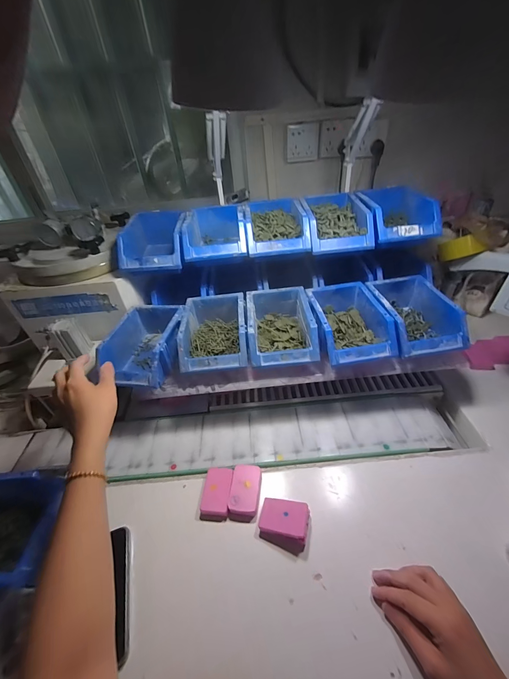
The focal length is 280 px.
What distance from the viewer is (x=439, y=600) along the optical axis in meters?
0.33

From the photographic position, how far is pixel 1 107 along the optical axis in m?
0.71

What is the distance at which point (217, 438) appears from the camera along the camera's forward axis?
54.8 centimetres

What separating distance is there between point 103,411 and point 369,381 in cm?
50.5

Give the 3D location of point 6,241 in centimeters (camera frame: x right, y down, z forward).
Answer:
(-81.4, -32.3, 92.6)

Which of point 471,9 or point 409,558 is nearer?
point 409,558

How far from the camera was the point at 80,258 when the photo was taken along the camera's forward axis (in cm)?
57.0

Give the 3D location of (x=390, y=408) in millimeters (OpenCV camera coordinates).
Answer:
(268, 133, 560)

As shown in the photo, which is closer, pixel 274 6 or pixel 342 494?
pixel 342 494

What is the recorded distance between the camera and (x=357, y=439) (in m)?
0.51

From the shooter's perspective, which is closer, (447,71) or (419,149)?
(447,71)

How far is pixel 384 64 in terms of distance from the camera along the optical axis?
0.69 m

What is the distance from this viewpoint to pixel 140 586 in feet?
1.27

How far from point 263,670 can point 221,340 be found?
44.5 centimetres

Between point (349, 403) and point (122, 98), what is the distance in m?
1.00

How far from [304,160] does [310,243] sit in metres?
0.42

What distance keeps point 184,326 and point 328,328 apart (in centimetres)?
26.0

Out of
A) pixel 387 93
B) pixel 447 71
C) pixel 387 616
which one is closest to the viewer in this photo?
pixel 387 616

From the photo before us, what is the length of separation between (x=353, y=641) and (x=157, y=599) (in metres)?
0.24

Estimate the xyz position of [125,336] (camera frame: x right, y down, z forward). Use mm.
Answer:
(-257, -6, 566)

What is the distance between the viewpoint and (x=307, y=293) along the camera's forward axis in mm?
578

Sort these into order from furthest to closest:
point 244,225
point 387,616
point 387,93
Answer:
1. point 387,93
2. point 244,225
3. point 387,616

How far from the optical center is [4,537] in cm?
38.2
